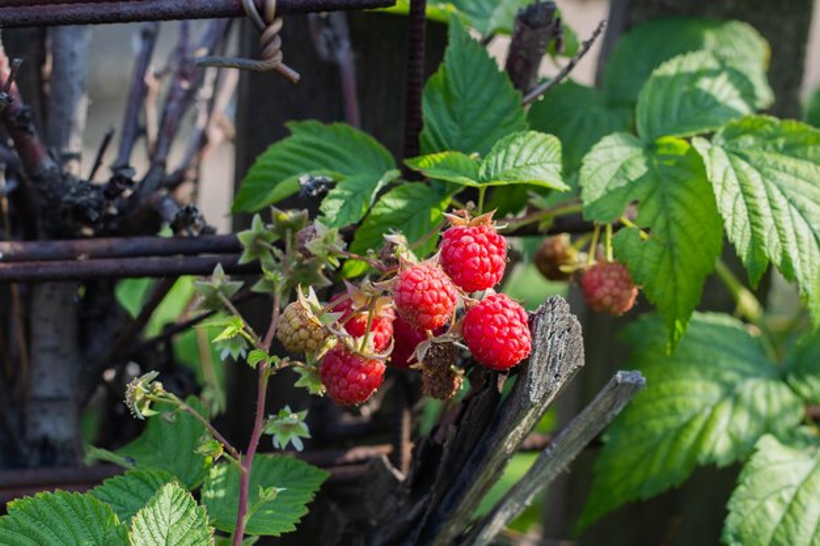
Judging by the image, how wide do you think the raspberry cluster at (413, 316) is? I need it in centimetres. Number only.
5.9
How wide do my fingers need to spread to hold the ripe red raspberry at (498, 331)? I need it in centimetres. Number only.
1.9
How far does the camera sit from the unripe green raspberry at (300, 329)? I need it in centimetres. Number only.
42.2
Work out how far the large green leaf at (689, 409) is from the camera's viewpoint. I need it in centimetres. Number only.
58.6
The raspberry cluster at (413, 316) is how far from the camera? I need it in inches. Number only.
16.3
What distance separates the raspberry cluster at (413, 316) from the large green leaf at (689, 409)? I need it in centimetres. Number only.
20.2
